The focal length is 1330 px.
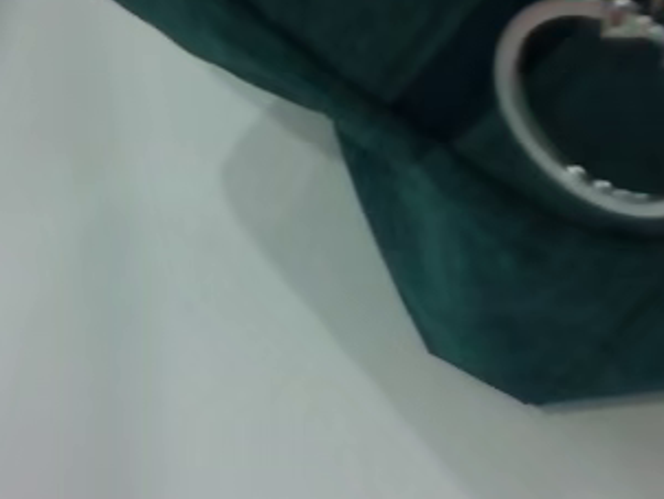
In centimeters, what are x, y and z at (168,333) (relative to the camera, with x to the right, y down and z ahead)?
(-3.5, 1.8, 28.7)

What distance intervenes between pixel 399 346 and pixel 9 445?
84mm

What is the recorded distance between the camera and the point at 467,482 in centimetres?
27.2

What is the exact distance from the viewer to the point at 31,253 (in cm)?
29.6

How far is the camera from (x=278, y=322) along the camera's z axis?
287 mm

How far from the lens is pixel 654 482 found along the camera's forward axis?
27.0 cm

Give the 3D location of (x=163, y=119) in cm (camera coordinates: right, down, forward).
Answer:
(-3.9, -3.0, 30.6)

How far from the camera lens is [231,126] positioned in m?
0.31

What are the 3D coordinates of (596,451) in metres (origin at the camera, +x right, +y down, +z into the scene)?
(0.054, 0.042, 0.273)

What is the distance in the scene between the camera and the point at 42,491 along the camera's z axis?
10.84 inches

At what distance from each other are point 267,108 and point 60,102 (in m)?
0.05

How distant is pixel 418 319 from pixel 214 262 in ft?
0.16

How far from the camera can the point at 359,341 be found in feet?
0.93

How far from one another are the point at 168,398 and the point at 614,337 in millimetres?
99

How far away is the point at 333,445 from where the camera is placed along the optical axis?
27.6cm

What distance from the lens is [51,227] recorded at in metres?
0.30

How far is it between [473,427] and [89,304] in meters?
0.09
